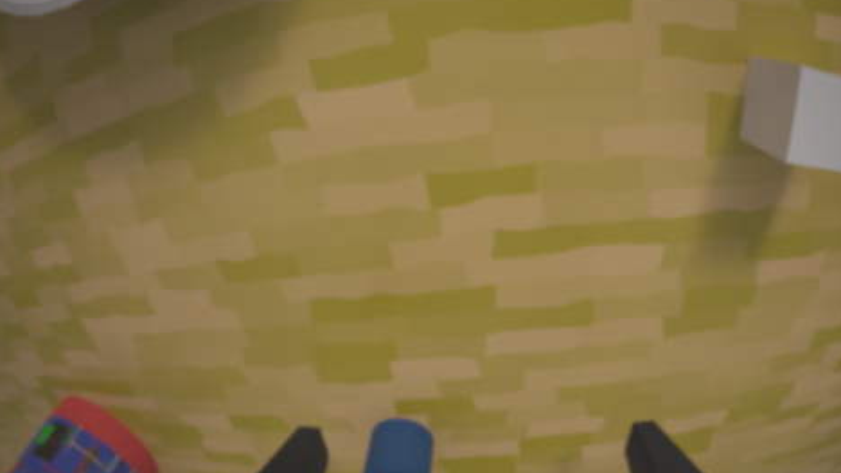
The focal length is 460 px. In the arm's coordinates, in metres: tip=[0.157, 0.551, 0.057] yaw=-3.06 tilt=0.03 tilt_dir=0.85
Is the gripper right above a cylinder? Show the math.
Cylinder: at (398, 463)
Spot straight below the gripper: (477, 376)
Offset right in the picture ≈ -0.025 m
Offset up in the picture ≈ -0.020 m
Picture right, in the arm's axes = (cos(yaw), sin(yaw)) = (cos(-3.06), sin(-3.06)) = (-0.997, -0.082)
Picture up, in the arm's axes = (-sin(yaw), cos(yaw)) = (0.082, -0.997)
Move = offset right * picture right + offset up * picture up = -0.025 * (-0.997, -0.082) + (-0.020) * (0.082, -0.997) = (0.023, 0.022) m
Target = tip + move = (0.157, 0.551) + (0.023, 0.022) = (0.180, 0.573) m
Length of the move = sqrt(0.023^2 + 0.022^2) = 0.032 m
Lined up (within 0.02 m)? 0.032 >= 0.02, so no
